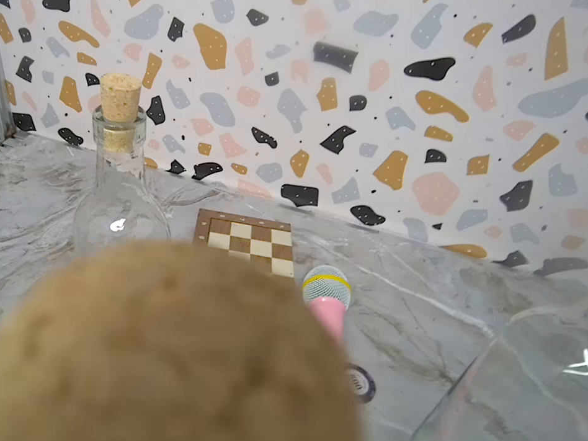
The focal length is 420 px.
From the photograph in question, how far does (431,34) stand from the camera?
53.7 cm

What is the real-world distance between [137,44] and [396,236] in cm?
44.4

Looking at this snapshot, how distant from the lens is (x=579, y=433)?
10.19 inches

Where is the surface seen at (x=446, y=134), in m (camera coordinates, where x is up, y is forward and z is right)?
(0.101, 0.598, 0.179)

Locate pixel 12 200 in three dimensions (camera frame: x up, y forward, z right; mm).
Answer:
(26, 490, -380)

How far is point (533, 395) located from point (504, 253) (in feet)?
1.46

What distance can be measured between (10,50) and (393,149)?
1.951 feet

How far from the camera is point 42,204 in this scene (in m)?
0.50

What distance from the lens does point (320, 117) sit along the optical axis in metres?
0.60

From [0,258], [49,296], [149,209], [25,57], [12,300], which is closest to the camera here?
[49,296]

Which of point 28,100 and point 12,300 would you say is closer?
point 12,300

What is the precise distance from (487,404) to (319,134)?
0.40 metres

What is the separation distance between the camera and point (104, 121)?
20.6 cm

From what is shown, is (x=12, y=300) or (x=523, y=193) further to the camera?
(x=523, y=193)

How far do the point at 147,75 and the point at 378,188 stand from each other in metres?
0.37

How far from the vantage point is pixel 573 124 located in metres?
0.58

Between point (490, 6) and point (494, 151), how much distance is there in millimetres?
161

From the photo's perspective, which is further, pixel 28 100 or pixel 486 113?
pixel 28 100

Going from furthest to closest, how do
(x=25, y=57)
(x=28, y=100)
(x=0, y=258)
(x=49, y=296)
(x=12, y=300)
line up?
(x=28, y=100)
(x=25, y=57)
(x=0, y=258)
(x=12, y=300)
(x=49, y=296)

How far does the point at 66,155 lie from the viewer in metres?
0.59

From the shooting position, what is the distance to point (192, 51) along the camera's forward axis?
1.837ft

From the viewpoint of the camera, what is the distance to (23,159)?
1.830ft

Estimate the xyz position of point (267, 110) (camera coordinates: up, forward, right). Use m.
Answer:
(0.145, 0.600, -0.042)
